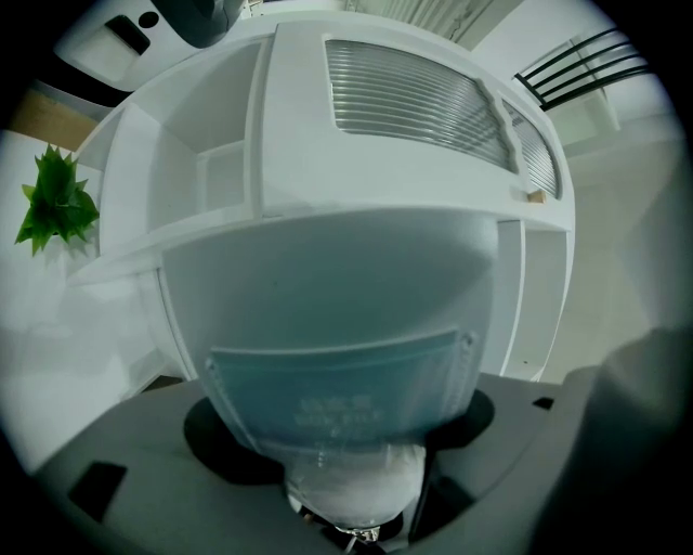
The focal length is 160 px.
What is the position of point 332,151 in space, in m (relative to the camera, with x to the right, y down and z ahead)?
(-0.009, -0.095, 0.103)

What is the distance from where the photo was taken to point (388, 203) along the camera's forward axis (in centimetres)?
11.5

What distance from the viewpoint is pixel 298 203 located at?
0.105 m

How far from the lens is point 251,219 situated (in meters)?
0.116

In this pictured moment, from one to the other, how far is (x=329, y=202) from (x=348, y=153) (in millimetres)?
42

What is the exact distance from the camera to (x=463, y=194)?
0.124 m

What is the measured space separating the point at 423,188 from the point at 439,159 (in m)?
0.037

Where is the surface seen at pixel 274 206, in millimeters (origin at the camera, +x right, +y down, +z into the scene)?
(-49, -50, 103)

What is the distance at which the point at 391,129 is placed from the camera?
0.362 feet

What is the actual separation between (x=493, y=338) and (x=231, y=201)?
607mm

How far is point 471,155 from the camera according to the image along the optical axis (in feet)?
0.399

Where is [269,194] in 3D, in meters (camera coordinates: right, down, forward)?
(-0.053, -0.059, 0.101)

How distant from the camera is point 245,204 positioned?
0.371 feet

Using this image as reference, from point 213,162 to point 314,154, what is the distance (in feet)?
1.348

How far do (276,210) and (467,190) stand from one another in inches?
6.70

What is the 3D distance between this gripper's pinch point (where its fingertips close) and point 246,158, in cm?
18.0

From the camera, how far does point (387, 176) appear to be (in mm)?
111

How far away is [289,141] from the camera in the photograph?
9.7 cm

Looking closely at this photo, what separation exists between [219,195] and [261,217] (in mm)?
343
